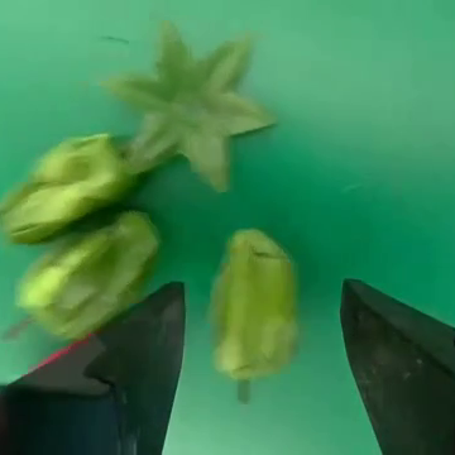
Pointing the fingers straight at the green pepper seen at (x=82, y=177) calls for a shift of 50 mm left and 29 mm up.
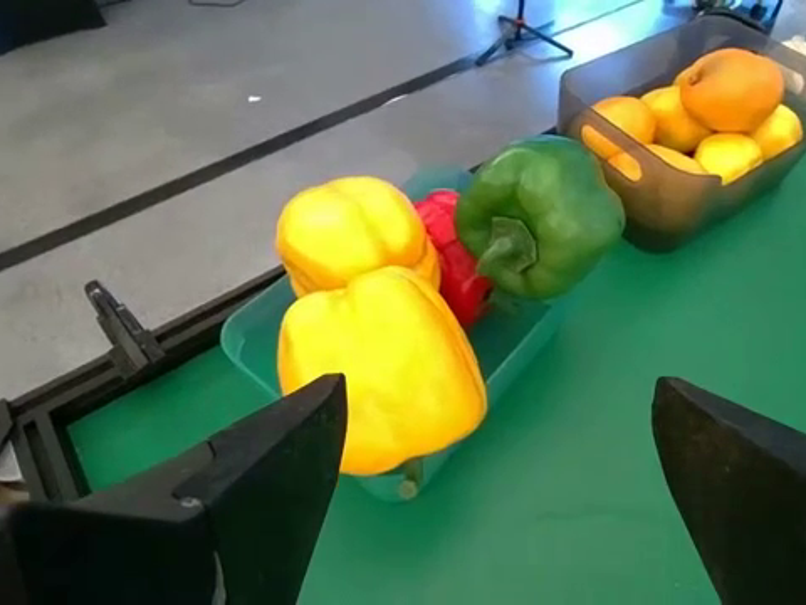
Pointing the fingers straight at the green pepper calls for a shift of 29 mm right and 10 mm up.
